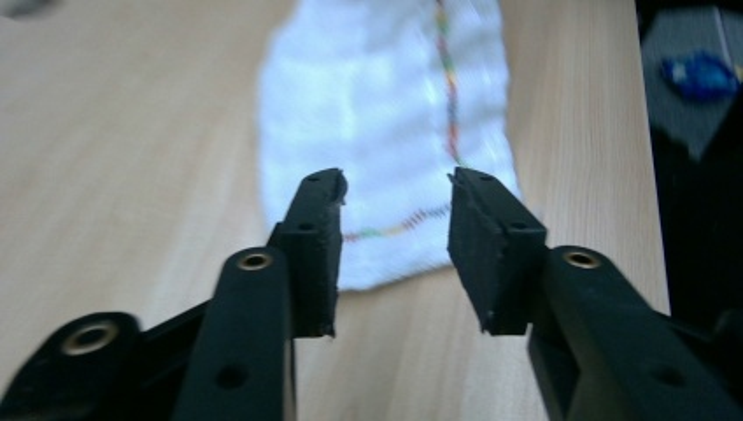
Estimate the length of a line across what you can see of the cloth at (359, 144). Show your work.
True span ≈ 15.8 cm
Edge pixels: (260, 144), (507, 144)
Apparent span = 507 - 260 = 247 px
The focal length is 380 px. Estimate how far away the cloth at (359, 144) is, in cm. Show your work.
Distance from the camera = focal length · true span / apparent span = 380 · 15.8 / 247 = 24.3 cm
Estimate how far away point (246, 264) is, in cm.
7.5
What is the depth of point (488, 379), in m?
0.16
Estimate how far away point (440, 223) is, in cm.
20.9
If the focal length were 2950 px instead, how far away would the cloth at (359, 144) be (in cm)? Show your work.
Distance from the camera = focal length · true span / apparent span = 2950 · 15.8 / 247 = 188.7 cm
